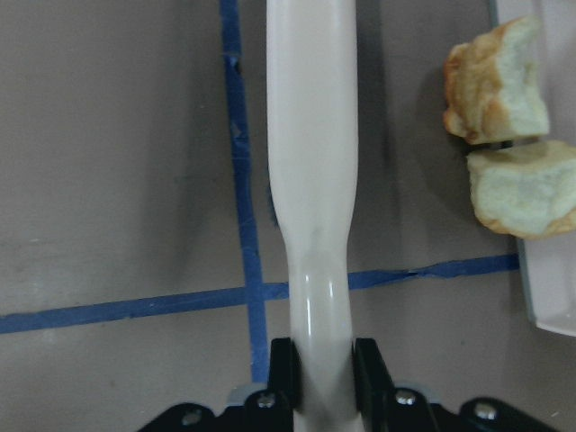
Q: From where this photo was taken, how far away is the spot at 447,286?
A: approximately 248 mm
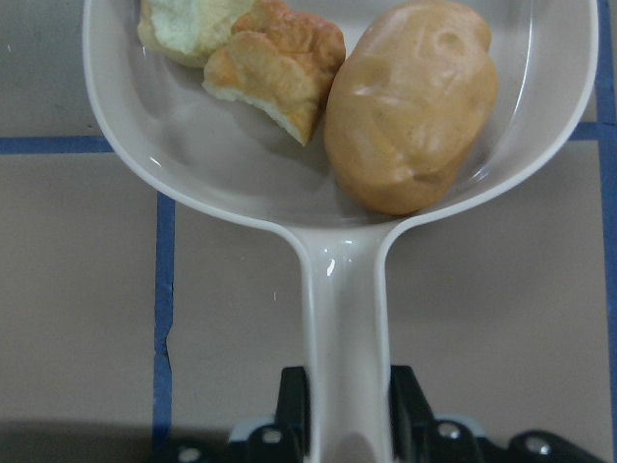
Q: From where this photo was taken, how far away is the spot at 95,148?
A: approximately 301 mm
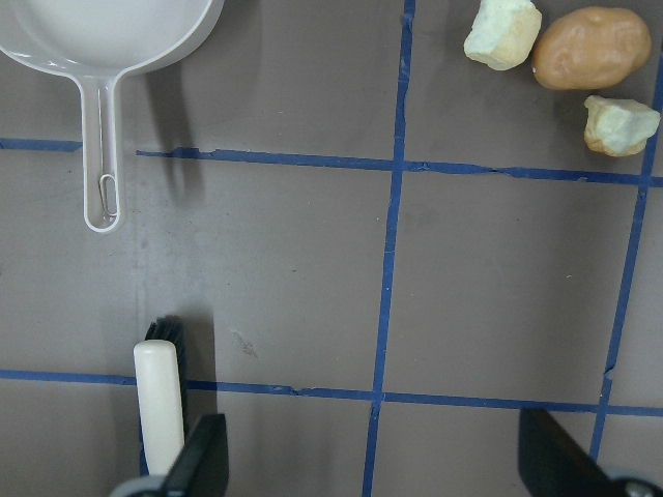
Q: From where this photo was taken, how far away is the spot at 135,141?
A: approximately 459 mm
